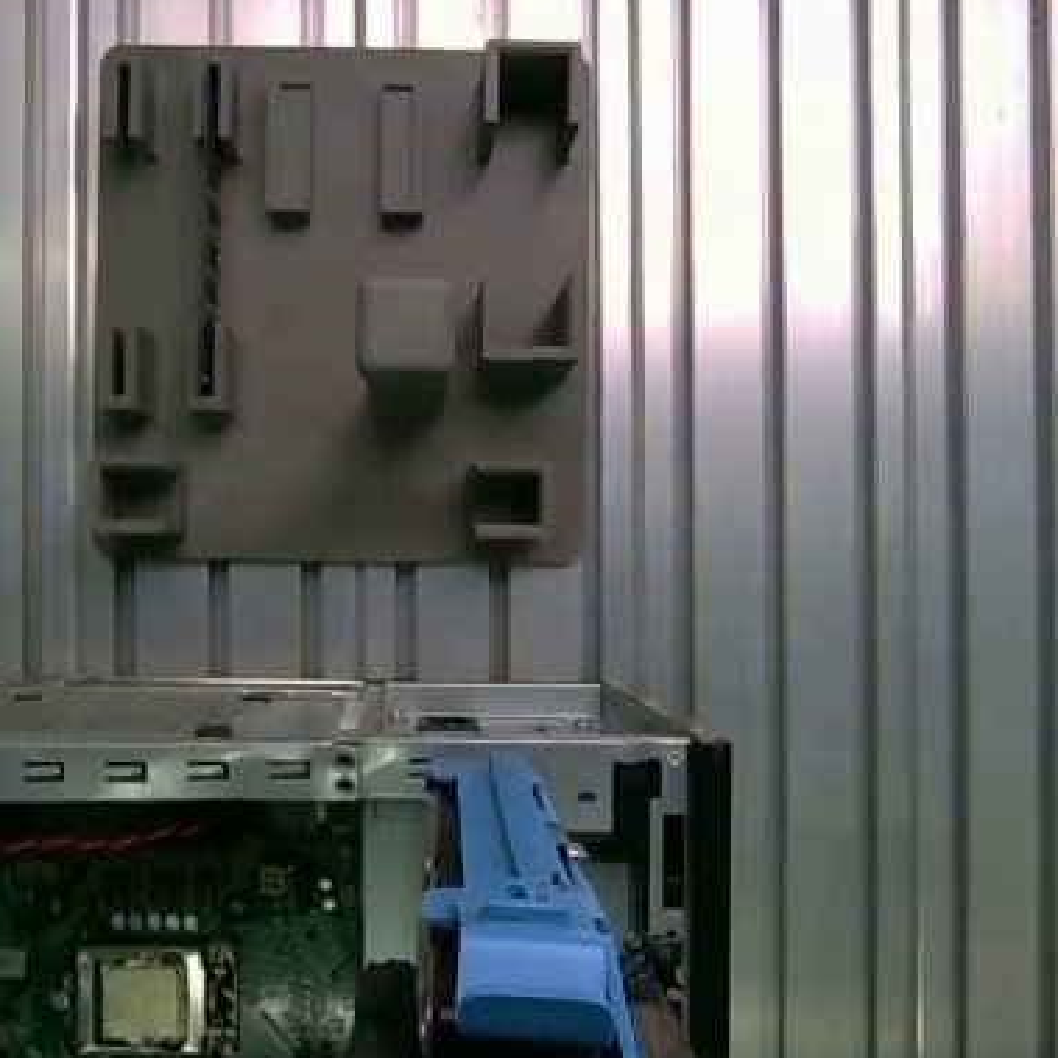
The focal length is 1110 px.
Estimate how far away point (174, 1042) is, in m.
0.446
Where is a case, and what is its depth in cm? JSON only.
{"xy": [113, 721], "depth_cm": 33.2}
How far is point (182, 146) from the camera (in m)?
0.458
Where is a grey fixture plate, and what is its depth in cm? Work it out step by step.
Position in the image: (339, 478)
Endpoints: (343, 563), (348, 49)
Size in the image = √((348 - 343)² + (563 - 49)²) = 514 px
Actual size ≈ 21.5 cm
Distance = focal length · actual size / size in the image = 1110 · 21.5 / 514 = 46.4 cm
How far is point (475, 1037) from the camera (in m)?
0.121
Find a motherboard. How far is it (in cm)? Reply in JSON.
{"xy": [113, 984], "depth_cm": 44.4}
